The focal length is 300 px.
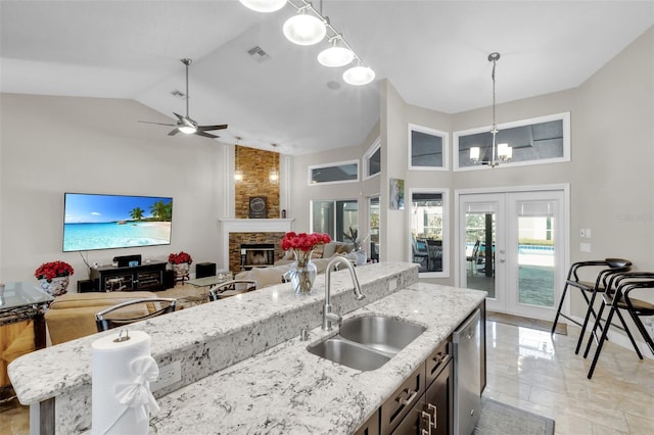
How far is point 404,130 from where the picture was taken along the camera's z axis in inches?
182

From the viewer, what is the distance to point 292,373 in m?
1.14

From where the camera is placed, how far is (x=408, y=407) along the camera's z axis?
124 cm

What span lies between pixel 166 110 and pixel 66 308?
16.4 ft

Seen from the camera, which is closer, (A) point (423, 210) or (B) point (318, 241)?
(B) point (318, 241)

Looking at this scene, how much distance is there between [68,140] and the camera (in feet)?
17.3

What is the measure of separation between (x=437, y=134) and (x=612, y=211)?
2482 millimetres

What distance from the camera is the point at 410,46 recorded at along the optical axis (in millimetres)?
3416

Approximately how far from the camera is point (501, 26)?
2.96 metres

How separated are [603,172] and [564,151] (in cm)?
64

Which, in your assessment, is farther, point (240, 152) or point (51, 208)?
point (240, 152)

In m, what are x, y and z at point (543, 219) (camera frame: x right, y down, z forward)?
(3.15, 0.02, 4.31)

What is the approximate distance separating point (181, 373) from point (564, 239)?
4900 millimetres

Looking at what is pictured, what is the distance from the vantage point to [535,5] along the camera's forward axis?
2684 millimetres

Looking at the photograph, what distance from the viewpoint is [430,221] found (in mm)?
4910

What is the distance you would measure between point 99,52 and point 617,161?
644 centimetres

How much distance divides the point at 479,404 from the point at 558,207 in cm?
329

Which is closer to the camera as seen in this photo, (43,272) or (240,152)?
(43,272)

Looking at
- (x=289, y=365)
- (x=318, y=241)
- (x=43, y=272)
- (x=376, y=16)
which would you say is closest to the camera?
(x=289, y=365)

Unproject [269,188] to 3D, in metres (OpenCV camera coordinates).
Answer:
(-1.62, -0.82, 8.27)

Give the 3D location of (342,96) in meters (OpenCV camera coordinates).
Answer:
(0.27, -2.03, 4.95)

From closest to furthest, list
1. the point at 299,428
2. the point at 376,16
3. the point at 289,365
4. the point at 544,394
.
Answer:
the point at 299,428 → the point at 289,365 → the point at 544,394 → the point at 376,16

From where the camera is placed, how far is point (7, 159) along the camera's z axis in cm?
469
